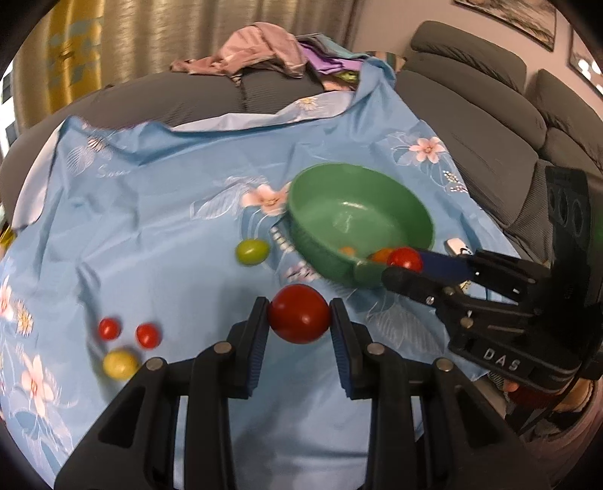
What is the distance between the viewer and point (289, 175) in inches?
16.34

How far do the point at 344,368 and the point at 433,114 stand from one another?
2.838 feet

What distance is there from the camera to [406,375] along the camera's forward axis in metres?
0.062

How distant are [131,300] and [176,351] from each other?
9.5cm

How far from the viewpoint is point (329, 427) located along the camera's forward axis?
0.170 metres

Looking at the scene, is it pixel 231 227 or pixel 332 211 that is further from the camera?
pixel 332 211

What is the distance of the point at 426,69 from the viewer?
67.6 cm

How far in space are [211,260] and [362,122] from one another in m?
0.632

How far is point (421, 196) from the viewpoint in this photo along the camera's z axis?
1.665 ft

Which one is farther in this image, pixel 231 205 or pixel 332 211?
pixel 332 211

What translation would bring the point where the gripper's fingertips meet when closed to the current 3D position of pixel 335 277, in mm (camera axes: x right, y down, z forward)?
(38, 0, 122)

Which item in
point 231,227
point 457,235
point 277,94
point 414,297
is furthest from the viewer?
point 277,94

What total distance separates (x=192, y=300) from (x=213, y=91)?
52.4 cm

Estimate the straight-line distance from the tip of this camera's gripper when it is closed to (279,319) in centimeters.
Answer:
2.7

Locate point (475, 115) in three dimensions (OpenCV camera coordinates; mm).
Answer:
(655, -497, 582)

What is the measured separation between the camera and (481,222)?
1.570ft

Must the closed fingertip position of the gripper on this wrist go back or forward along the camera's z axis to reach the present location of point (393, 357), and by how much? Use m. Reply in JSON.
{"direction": "back", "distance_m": 0.060}

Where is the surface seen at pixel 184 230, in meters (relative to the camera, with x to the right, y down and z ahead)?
(-0.168, -0.023, 0.299)

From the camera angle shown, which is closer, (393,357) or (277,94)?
(393,357)

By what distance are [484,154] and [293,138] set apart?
2.101 ft

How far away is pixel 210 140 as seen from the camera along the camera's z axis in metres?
0.510

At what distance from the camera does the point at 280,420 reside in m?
0.167

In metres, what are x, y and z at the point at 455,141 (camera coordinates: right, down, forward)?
(0.512, -0.352, 0.589)

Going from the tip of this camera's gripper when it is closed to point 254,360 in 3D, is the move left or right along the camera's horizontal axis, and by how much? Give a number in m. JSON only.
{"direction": "left", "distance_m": 0.018}

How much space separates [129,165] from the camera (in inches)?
15.97

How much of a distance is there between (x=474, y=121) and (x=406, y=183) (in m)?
0.471

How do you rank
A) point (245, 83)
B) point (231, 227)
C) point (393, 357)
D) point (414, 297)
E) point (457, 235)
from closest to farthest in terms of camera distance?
point (393, 357) → point (414, 297) → point (231, 227) → point (457, 235) → point (245, 83)
